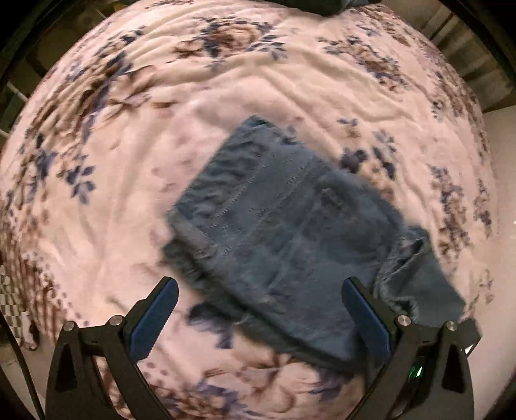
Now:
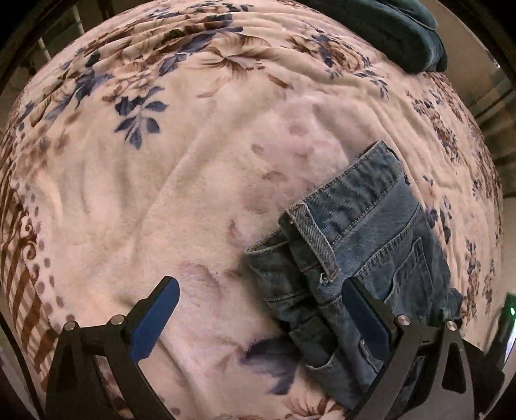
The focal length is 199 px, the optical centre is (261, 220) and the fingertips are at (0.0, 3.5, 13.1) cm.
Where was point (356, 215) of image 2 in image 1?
[222, 198]
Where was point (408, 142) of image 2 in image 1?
[313, 93]
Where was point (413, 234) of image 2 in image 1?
[316, 189]
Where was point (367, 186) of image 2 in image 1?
[230, 170]
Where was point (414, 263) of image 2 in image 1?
[327, 214]
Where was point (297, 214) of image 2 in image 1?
[171, 217]
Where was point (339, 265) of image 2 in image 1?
[215, 241]
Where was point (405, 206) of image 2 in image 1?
[286, 168]
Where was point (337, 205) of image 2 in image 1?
[202, 197]
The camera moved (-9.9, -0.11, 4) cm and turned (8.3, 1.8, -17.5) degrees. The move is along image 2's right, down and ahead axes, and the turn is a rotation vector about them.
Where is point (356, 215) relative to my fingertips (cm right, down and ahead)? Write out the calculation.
Same point in image 1: (222, 198)
Lens distortion: small
With the camera's turn undone = (222, 198) rotated by (-8.3, -1.8, 17.5) degrees = (220, 215)
Disparity in x = 220 - 356 = -136 px
Pixels from centre = 220 - 261 = -41 px
Depth = (focal length * move right - pixels from centre * move ahead) / disparity = (199 * (-9.9) - (-41) * 4) / (-136) = (-1970.1 - (-164)) / (-136) = -1806.1 / (-136) = 13.3 cm
Right of the camera ~ 6.9 cm
Down from the camera ~ -0.4 cm
From the fingertips = (right, down, depth) - fingertips = (6.9, -0.4, 13.3) - (0.0, 3.5, 13.1) = (6.9, -3.9, 0.2) cm
Would closing now pinch that exact spot? no
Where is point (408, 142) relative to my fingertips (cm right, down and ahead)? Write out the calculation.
Same point in image 1: (313, 93)
Lens distortion: too large to triangulate
Depth by eye ~ 21.0 cm
Right of the camera ~ 21.0 cm
Down from the camera ~ -11.2 cm
From the fingertips = (right, down, depth) - fingertips = (21.0, -11.2, 21.0) - (0.0, 3.5, 13.1) = (21.0, -14.7, 7.9) cm
Would closing now pinch that exact spot? no
